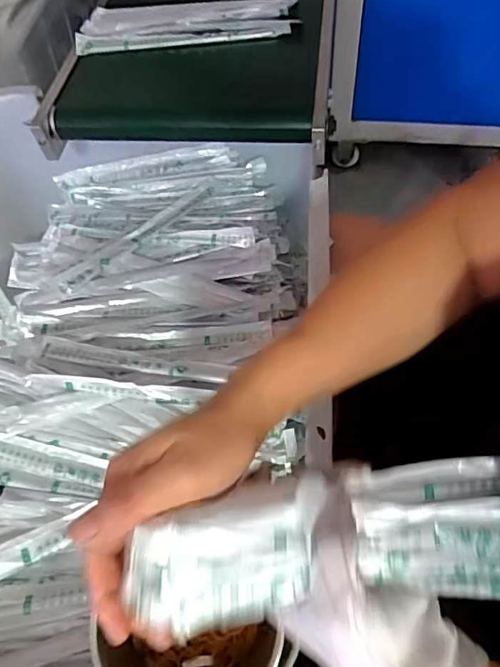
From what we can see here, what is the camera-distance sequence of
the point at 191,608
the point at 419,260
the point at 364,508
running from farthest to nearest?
the point at 419,260 > the point at 364,508 > the point at 191,608

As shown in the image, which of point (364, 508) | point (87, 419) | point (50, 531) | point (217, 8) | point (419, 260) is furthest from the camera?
point (217, 8)

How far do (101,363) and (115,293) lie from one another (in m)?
0.125

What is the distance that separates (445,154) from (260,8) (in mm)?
656

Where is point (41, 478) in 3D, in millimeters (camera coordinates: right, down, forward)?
(-192, 135, 482)

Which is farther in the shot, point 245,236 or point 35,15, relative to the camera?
point 35,15

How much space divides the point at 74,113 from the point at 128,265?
0.197 meters

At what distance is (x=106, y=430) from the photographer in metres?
0.490

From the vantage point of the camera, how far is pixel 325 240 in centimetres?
56.0

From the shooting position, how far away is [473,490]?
26.5cm

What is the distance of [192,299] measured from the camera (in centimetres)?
60.8

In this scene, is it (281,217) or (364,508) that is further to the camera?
(281,217)

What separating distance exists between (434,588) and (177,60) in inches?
27.09

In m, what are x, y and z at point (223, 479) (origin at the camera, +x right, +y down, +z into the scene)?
(-0.012, 0.071, 0.244)

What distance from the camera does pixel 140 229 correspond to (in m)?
0.677

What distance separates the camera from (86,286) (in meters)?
0.618

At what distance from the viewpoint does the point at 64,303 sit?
2.008 feet

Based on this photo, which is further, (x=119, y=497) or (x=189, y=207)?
(x=189, y=207)

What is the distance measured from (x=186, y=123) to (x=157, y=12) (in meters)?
0.225

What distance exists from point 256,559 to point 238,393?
0.082 metres

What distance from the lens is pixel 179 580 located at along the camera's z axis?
0.216 m

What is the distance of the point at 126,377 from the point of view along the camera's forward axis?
0.526 meters

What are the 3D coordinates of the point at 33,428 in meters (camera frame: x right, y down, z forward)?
(-0.201, 0.089, 0.487)
